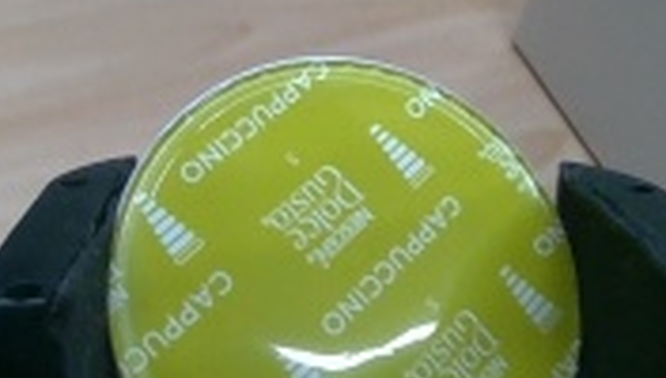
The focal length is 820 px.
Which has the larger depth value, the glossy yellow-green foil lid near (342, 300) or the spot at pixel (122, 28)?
spot at pixel (122, 28)

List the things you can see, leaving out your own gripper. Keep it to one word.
Capsule

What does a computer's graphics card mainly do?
Renders images for display

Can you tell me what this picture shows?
A round yellow-green Nescafé Dolce Gusto cappuccino pod sits between two dark gripper jaws, with a light wood-grain surface behind it.

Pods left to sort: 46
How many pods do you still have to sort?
There are 46 pods left to sort.

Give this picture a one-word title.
Cappuccino

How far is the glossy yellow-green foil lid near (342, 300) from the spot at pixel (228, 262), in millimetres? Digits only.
11

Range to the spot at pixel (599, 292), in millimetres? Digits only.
88

